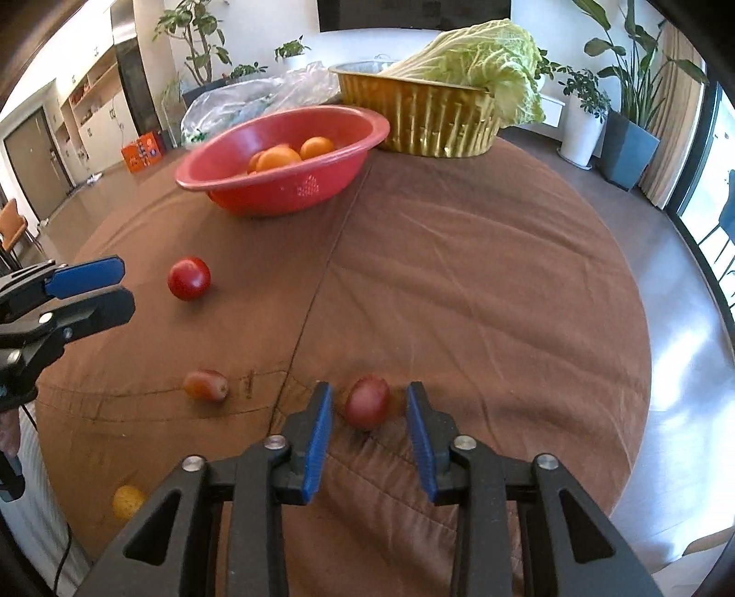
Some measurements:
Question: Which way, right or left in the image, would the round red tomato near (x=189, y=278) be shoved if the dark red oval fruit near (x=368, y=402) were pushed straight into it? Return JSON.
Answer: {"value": "left"}

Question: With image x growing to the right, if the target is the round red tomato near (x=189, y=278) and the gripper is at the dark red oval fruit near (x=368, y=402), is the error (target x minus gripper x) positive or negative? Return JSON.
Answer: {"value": "negative"}

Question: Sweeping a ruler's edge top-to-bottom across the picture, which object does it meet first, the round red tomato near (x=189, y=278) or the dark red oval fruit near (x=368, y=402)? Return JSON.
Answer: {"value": "the round red tomato"}

